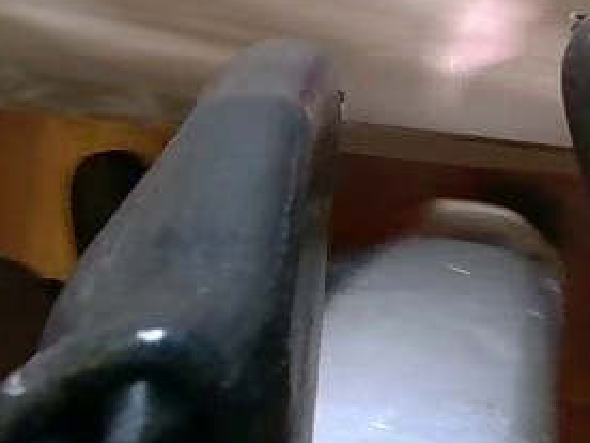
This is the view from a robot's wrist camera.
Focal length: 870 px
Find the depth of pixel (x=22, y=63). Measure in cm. 33.2 cm.
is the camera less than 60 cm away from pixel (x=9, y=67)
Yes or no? Yes.
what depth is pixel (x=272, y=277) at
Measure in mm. Somewhere near 64 mm.
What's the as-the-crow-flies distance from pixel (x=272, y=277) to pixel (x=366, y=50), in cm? About 23.1 cm, straight-line.
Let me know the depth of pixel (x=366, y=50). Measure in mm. About 285 mm from the camera.
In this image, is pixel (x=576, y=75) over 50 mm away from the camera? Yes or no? Yes.
